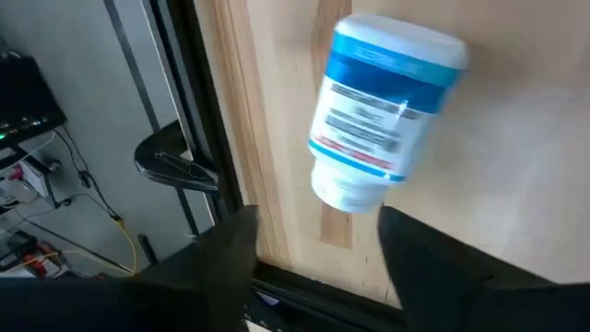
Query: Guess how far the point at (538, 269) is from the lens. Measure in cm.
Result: 15.3 cm
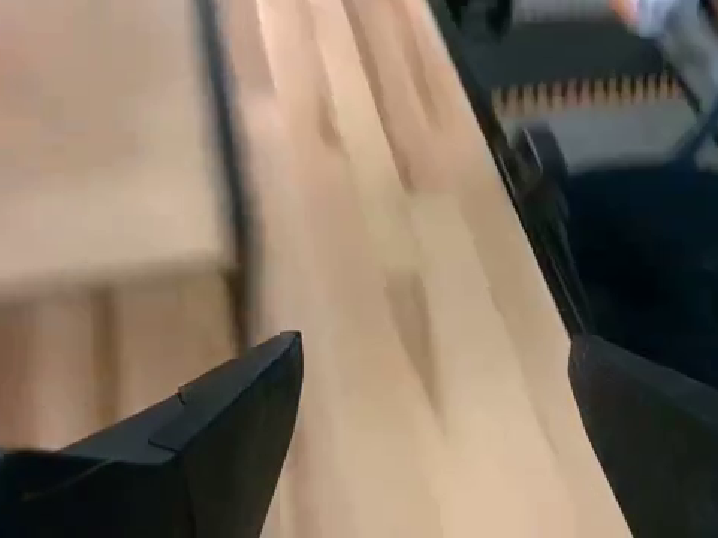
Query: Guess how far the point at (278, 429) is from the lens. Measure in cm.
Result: 9.0 cm
